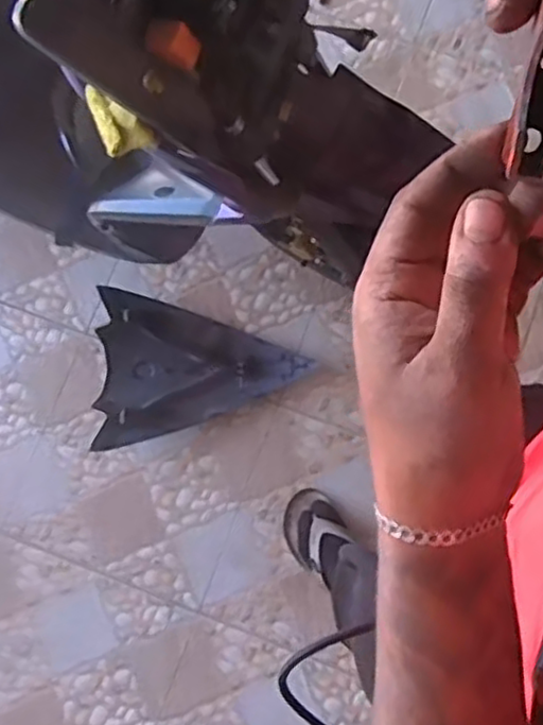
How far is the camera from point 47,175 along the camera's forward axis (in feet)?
3.834

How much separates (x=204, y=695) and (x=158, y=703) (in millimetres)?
80

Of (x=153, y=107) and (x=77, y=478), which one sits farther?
(x=77, y=478)

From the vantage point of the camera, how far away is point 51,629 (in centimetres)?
131.0

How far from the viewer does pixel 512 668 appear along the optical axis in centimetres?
28.3

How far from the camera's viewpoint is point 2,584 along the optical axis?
1.332 m

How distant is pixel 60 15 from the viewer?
1.989 feet

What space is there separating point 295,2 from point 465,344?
0.546 metres

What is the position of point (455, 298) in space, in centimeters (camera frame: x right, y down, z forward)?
(5.9, -2.0, 23.0)

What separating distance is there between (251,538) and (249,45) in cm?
88.6

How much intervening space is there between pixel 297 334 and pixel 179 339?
0.221 m

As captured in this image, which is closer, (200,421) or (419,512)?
(419,512)

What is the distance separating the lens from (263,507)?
1309mm

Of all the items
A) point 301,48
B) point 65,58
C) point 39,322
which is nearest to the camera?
point 65,58

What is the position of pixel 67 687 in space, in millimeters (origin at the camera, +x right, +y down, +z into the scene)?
(-347, 554, 1283)

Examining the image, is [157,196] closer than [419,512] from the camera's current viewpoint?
No

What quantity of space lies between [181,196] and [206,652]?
2.703 feet

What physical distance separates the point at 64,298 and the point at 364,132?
2.625ft

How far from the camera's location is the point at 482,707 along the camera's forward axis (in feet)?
0.896

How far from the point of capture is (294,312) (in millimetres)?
1394

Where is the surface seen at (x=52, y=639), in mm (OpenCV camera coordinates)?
(-380, 481, 1308)

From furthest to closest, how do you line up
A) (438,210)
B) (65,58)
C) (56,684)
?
(56,684), (65,58), (438,210)

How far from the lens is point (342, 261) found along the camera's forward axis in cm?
109.0
